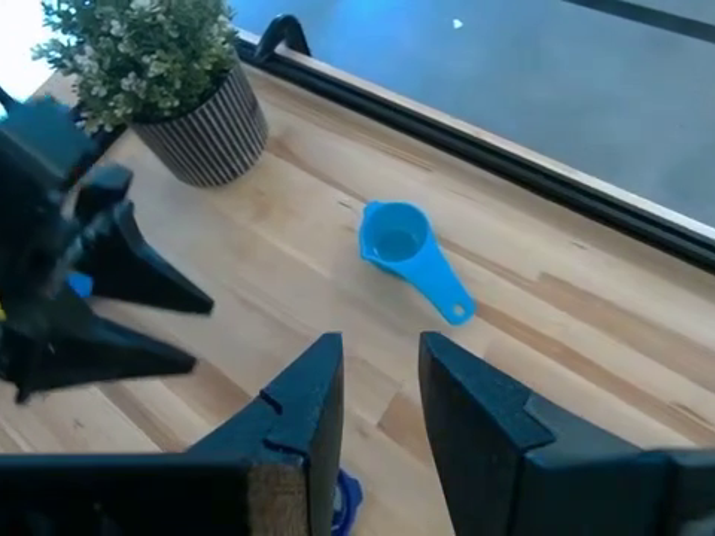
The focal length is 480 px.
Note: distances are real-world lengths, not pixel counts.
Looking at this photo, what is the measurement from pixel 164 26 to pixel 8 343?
0.29 metres

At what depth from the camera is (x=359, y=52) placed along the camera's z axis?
1.81 meters

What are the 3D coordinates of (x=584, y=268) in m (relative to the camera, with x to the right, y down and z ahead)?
(0.209, 0.001, 0.451)

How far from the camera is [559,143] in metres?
1.51

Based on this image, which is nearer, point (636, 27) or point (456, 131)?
point (456, 131)

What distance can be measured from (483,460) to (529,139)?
63.42 inches

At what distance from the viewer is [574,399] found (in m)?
0.41

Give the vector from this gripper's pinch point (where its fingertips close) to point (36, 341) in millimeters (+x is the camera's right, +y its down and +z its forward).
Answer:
(-144, 13, 89)

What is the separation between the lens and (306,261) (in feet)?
1.63

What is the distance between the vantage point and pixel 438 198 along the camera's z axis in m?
0.50

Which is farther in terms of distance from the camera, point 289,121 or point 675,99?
point 675,99

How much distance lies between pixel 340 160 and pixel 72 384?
0.38 meters

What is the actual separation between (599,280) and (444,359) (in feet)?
1.34

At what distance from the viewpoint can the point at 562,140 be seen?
4.967 feet

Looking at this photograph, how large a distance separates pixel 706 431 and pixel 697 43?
1.71 meters

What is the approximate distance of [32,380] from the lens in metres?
0.21

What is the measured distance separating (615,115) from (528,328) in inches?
54.21

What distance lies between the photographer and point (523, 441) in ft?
0.20

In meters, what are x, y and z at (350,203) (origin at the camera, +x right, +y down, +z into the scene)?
(-0.008, -0.069, 0.516)

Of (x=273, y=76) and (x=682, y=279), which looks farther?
(x=273, y=76)

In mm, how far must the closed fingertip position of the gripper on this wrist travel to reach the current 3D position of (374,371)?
340

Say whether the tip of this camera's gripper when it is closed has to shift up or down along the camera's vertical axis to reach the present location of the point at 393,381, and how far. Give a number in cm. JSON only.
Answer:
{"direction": "down", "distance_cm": 8.4}

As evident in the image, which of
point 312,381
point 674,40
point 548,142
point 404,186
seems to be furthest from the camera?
point 674,40

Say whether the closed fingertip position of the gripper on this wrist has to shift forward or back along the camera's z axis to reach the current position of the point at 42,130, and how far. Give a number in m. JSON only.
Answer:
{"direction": "forward", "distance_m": 0.093}

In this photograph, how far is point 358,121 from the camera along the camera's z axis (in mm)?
559

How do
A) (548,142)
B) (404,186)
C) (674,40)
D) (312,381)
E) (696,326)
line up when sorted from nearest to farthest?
(312,381)
(696,326)
(404,186)
(548,142)
(674,40)

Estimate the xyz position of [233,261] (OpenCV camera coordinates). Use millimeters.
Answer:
(-133, -7, 509)
